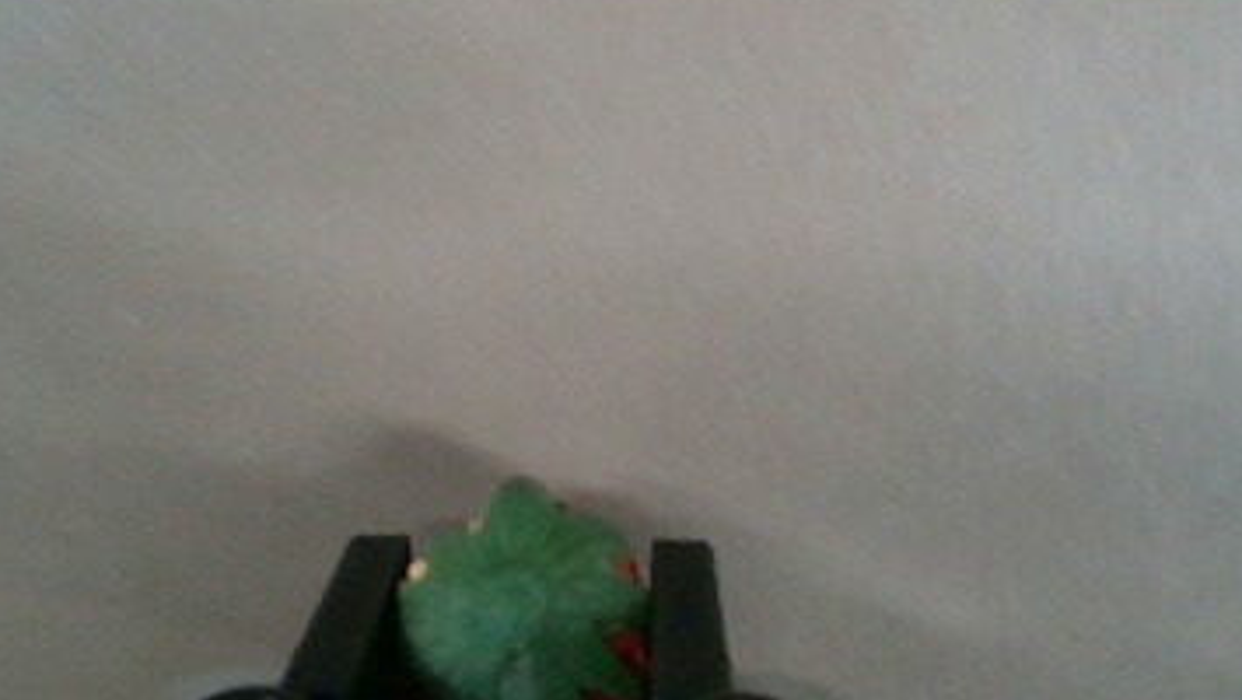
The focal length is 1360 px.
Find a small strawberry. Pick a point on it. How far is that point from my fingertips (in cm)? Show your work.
Where the fingertips would meet: pixel (527, 671), depth ≈ 16.4 cm
Small strawberry: pixel (519, 607), depth ≈ 13.4 cm
Forward = object depth − fingertip depth = 13.4 − 16.4 = -3.0 cm
Right of the fingertips ≈ 0.1 cm
Down from the fingertips ≈ -1.8 cm
Total distance = √(forward² + right² + down²) = √((-3.0)² + 0.1² + (-1.8)²) = 3.5 cm
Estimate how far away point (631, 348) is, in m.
0.172
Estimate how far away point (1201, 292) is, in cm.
17.4
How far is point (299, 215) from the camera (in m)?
0.171
